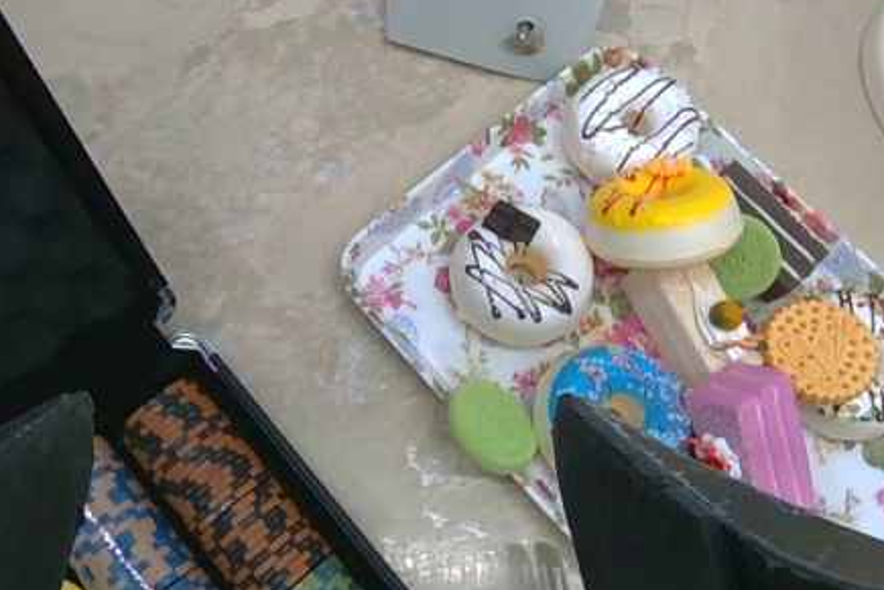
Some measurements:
compared to the blue donut at (606, 375), the pink cake is more to the right in this shot.
Seen from the camera, the offset of the yellow donut at (665, 214) from the blue donut at (606, 375) is 2.3 centimetres to the right, 6.9 centimetres up and 0.7 centimetres back.
For the pink cake versus the yellow donut at (665, 214) in the camera frame, the vertical direction is down.
